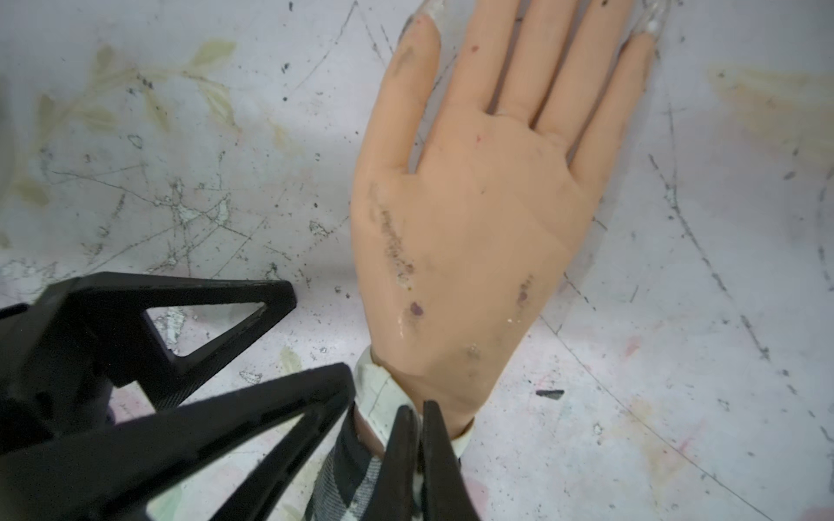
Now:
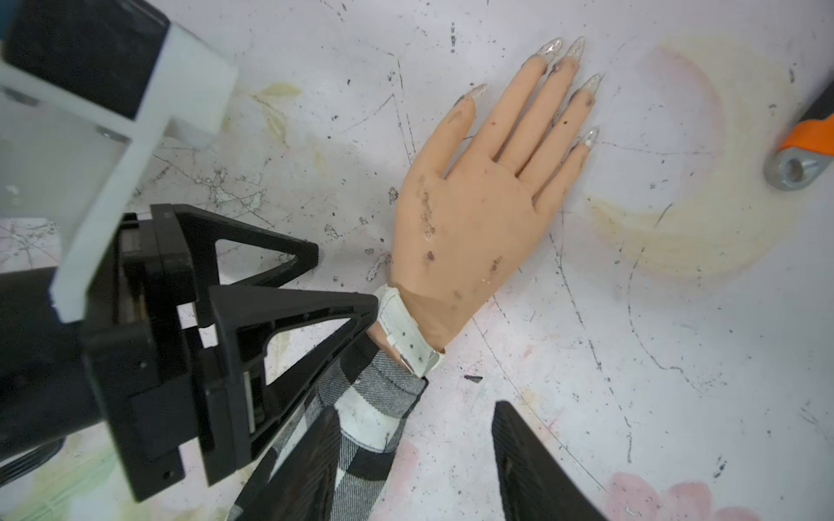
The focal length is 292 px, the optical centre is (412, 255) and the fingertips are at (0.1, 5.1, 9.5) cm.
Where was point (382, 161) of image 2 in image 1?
[361, 112]
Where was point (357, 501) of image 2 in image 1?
out of view
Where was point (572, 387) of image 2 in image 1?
[716, 390]
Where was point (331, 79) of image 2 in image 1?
[268, 12]
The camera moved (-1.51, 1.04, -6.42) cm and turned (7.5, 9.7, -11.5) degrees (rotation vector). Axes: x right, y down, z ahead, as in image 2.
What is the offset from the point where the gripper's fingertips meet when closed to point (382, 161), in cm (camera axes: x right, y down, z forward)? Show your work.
Same point in image 1: (361, 112)
Lens distortion: small
With the camera's turn undone = (361, 112) rotated by (-7.5, -9.7, 11.5) degrees = (339, 141)
Parallax in x = 339 - 382 = -43 px
Pixels from centre = 339 - 412 = -73 px
Depth = (focal length · move right - pixels from centre · move ahead) / parallax = (292 · (-1.51) - (-73) · (-6.42)) / (-43) = (-440.92 - 468.66) / (-43) = -909.58 / (-43) = 21.2 cm
Right of the camera ≈ -2.2 cm
Down from the camera ≈ -6.3 cm
From the fingertips = (right, down, depth) - fingertips = (-2.2, -6.3, 21.2) - (0.1, 5.1, 9.5) = (-2.3, -11.4, 11.7) cm
Between the fingers? no
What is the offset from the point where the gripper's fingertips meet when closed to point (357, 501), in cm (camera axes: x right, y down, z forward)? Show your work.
Same point in image 1: out of view, so can't triangulate
Estimated depth ≈ 15.4 cm
Right of the camera ≈ -2.9 cm
Down from the camera ≈ 12.1 cm
From the fingertips = (right, down, depth) - fingertips = (-2.9, 12.1, 15.4) - (0.1, 5.1, 9.5) = (-3.0, 7.0, 5.9) cm
Between the fingers? no
